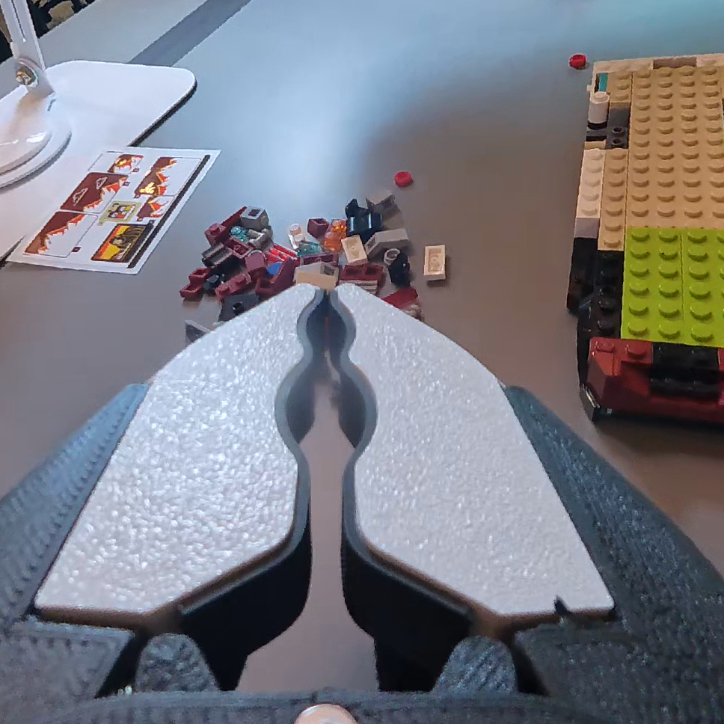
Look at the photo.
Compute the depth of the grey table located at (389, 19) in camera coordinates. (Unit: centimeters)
38.8
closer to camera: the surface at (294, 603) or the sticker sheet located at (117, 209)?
surface at (294, 603)
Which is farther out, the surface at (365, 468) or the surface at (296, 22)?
surface at (296, 22)
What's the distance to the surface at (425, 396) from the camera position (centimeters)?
9.6
